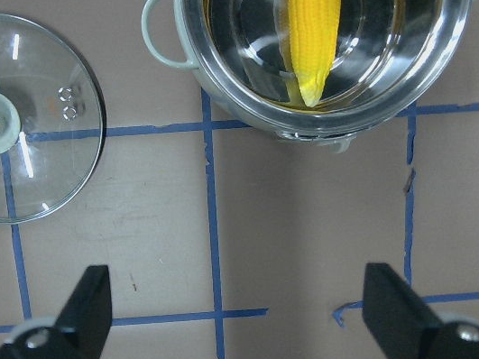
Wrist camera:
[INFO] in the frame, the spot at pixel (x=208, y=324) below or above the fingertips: below
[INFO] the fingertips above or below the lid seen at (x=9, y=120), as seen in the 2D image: below
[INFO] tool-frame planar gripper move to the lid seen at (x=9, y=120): left 0.227 m, up 0.034 m
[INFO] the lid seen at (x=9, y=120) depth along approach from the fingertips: 0.298 m
